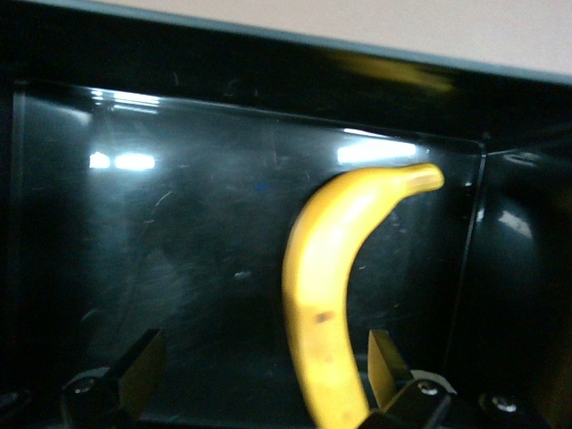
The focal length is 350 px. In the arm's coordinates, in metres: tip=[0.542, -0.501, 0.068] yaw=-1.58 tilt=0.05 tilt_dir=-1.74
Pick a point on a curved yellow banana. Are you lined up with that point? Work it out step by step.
Curved yellow banana: at (326, 295)
Where the gripper would land: (268, 301)
Offset right in the image ≈ 0.033 m
Offset up in the image ≈ 0.016 m
Image right, in the arm's axes = (cos(yaw), sin(yaw)) = (cos(-1.58), sin(-1.58)) = (-0.009, -1.000)
Image up, in the arm's axes = (-sin(yaw), cos(yaw)) = (1.000, -0.009)
Move = offset right × image right + offset up × image up = 0.033 × (-0.009, -1.000) + 0.016 × (1.000, -0.009) = (0.016, -0.033) m
Goal = tip + move = (0.542, -0.501) + (0.016, -0.033) = (0.558, -0.534) m
Length of the move = √(0.016² + (-0.033)²) = 0.037 m
Lined up (within 0.02 m)? 0.037 ≥ 0.02, so no
